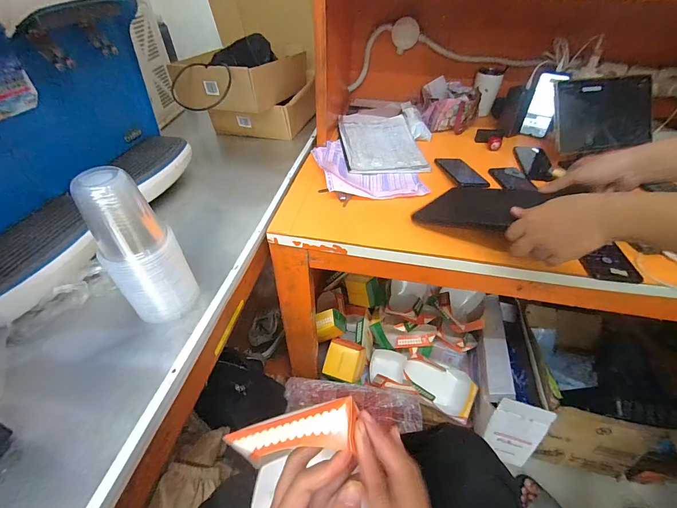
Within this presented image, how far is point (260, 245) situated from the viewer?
2.097 feet

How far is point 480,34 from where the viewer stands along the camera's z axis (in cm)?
100.8

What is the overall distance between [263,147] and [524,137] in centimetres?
79.7

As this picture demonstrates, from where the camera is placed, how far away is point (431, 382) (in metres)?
0.999

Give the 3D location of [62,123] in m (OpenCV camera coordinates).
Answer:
(-0.488, -0.231, 0.571)

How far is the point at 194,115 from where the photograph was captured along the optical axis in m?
1.161

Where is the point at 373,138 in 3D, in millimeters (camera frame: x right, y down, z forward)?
(99, -329, 919)

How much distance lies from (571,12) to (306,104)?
75.8cm

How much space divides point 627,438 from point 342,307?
81.9cm

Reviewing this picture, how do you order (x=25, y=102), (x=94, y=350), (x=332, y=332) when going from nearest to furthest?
(x=94, y=350) → (x=25, y=102) → (x=332, y=332)

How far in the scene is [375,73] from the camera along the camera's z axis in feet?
3.608

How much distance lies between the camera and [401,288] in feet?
3.603

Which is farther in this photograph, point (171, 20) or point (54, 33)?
point (171, 20)

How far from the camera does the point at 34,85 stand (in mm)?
513

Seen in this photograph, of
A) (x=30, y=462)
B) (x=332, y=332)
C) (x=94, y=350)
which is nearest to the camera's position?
(x=30, y=462)

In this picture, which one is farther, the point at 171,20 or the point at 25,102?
the point at 171,20

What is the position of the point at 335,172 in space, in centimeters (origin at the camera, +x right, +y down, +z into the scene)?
(-0.7, -17.9, 70.9)

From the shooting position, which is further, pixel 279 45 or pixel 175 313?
pixel 279 45

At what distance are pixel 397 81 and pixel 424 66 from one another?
9.9cm

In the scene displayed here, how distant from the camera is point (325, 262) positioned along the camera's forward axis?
0.649 m

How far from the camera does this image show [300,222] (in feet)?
2.128

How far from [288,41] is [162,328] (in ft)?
2.948

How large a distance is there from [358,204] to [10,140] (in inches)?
23.02
